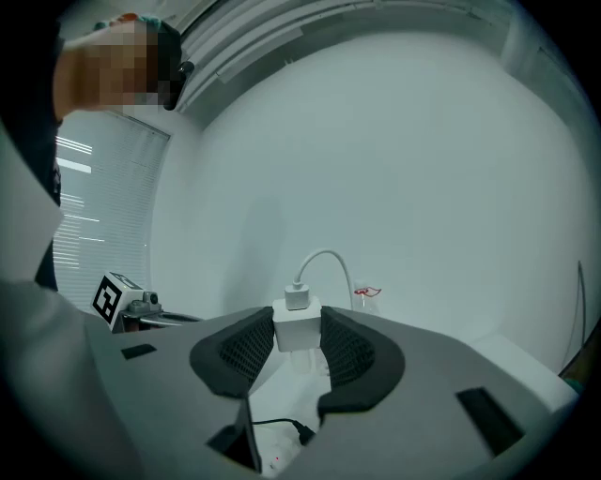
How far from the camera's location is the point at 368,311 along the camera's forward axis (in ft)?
1.011

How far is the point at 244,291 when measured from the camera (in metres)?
0.598

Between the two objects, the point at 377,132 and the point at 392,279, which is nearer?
the point at 392,279

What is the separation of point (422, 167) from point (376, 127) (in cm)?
22.8

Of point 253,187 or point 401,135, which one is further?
point 253,187

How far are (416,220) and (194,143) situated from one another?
1832 mm

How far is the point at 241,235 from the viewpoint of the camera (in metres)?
0.639

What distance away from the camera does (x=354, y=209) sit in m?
0.432

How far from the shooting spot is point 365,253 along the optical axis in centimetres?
40.6

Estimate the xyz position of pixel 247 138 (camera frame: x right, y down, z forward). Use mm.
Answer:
(-320, -604, 726)

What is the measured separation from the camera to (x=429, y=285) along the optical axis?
31.2 centimetres

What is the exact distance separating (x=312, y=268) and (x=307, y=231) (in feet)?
0.431

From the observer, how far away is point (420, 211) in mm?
343

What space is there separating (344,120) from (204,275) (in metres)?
1.087

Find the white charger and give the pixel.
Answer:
(298, 329)

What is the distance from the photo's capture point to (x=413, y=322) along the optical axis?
31.5 cm

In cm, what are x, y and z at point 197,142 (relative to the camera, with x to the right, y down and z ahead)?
(-106.3, -99.5, 111.2)

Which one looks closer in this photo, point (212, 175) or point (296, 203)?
point (296, 203)
